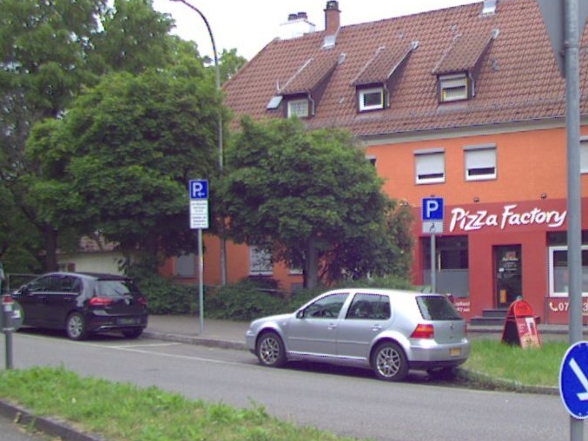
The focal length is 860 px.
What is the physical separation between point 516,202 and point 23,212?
17154 mm

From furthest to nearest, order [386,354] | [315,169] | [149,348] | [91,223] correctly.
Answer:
[91,223] > [315,169] > [149,348] > [386,354]

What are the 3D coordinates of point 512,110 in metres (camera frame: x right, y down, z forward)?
(6.92, -3.34, 27.24)

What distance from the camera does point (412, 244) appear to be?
26193 millimetres

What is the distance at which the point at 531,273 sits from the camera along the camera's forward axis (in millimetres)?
26615

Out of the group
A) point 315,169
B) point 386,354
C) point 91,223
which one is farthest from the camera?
point 91,223

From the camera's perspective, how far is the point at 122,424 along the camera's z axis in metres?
7.42

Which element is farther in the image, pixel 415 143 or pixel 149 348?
pixel 415 143

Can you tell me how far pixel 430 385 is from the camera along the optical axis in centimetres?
1239

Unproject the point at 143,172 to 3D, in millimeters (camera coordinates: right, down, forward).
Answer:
(-3951, -1211, 23377)

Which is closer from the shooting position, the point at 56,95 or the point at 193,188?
the point at 193,188

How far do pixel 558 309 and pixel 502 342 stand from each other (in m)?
10.2

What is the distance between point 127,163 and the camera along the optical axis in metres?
23.6

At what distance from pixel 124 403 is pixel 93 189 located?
15700mm

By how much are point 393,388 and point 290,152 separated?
11.0 metres

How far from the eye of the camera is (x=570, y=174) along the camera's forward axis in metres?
26.2

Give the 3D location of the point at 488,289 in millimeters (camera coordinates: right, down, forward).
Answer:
(6271, 2129, 27309)

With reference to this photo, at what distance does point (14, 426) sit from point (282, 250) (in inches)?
713

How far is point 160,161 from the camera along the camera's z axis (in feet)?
77.3

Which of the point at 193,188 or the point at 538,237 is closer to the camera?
the point at 193,188

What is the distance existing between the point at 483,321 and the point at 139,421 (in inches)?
803

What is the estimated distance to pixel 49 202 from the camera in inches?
981

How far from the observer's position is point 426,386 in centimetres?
1208
